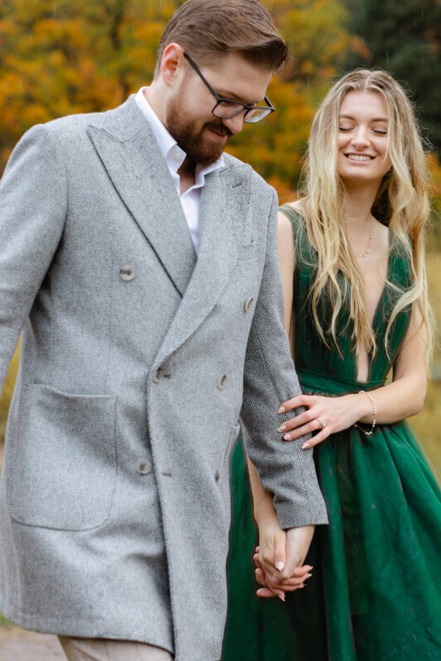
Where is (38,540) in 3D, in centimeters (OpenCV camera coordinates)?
(-37, 43, 200)

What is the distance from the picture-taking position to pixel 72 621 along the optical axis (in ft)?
6.52

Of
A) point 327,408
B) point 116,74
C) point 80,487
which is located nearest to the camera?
point 80,487

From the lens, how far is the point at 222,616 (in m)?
2.27

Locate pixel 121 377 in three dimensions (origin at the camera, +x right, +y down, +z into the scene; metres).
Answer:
(-0.21, 0.10, 2.05)

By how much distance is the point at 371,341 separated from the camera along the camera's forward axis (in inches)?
122

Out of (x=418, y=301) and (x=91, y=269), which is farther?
(x=418, y=301)

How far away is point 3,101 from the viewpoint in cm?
2251

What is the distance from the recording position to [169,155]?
7.21ft

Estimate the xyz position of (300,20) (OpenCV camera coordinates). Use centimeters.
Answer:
(170, -660, 2066)

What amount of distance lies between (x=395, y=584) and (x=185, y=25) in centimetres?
175

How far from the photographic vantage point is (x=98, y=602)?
198 cm

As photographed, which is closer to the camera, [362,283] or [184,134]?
[184,134]

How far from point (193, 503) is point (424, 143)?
2.50 metres

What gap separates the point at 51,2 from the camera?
79.0ft

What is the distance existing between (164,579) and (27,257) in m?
0.75

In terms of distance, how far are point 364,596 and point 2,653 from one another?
2.35m

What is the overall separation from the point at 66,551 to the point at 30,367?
1.28 ft

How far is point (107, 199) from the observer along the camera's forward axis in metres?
2.08

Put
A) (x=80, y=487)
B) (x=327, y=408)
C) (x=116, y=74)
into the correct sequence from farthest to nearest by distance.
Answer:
(x=116, y=74) > (x=327, y=408) > (x=80, y=487)

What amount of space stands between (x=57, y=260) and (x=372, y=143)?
149 centimetres

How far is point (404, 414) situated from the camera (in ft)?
10.1

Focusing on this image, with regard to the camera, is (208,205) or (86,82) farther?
(86,82)
